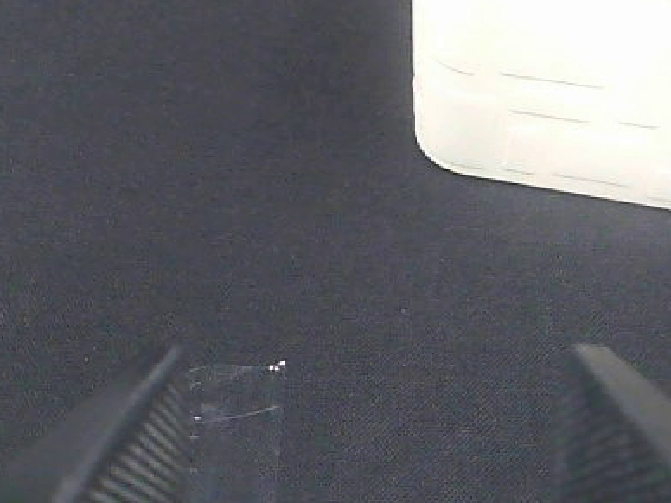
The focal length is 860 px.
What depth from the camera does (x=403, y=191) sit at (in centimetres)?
45.0

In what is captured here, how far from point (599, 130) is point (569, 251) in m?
0.063

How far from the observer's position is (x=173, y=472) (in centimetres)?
11.4

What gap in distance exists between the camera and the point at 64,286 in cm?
41.6

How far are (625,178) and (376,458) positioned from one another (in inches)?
7.38

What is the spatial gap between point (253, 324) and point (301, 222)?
2.45 inches

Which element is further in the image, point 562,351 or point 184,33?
point 184,33

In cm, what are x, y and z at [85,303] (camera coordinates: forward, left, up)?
(41.0, 11.5, -2.4)

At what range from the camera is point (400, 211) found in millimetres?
443

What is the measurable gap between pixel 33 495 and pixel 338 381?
1.013ft

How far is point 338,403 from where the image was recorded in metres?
0.381

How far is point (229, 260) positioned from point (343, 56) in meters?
0.157

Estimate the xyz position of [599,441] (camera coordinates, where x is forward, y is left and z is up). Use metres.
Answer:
(0.103, -0.031, -0.022)

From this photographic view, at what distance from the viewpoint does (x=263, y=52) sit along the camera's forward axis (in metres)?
0.509

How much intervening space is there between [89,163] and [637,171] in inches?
11.06

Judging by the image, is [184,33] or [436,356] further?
[184,33]

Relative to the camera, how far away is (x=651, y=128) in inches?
15.51

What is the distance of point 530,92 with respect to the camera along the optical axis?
393 millimetres

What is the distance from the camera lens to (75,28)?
20.45 inches

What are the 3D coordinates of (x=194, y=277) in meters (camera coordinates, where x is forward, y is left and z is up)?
(0.419, 0.067, -0.012)
